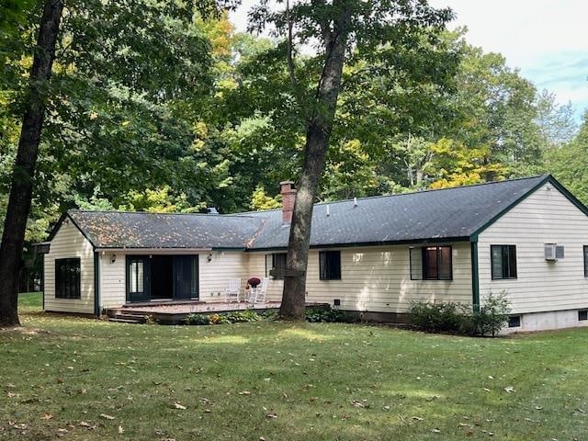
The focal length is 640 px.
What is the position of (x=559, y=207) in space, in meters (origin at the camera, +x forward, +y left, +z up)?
(19.30, -8.06, 0.40)

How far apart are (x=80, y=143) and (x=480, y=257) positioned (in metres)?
10.5

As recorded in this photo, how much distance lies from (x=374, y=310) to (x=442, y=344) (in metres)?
6.52

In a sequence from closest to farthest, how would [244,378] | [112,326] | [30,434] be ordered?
1. [30,434]
2. [244,378]
3. [112,326]

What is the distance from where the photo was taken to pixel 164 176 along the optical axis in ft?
43.3

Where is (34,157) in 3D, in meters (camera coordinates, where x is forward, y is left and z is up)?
(12.88, 5.25, 1.27)

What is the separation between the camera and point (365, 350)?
11.5 meters

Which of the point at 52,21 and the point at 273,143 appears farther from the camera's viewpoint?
the point at 273,143

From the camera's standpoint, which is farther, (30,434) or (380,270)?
(380,270)

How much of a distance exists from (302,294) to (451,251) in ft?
15.5

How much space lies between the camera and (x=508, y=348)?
12.8 m

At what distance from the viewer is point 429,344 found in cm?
1291

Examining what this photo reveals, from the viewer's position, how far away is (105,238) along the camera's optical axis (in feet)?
69.1

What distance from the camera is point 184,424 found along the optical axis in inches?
228

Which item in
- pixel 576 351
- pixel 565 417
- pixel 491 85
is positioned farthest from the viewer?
pixel 491 85

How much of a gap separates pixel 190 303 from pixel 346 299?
5.62 meters

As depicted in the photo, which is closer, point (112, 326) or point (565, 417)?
point (565, 417)

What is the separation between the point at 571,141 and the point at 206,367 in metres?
44.4

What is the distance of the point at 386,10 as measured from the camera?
15.0 metres

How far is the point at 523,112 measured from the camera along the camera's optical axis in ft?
132

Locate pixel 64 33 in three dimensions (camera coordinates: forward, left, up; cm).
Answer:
(1486, 535, 436)

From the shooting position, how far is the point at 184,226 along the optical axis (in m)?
24.2

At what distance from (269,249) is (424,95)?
8915mm
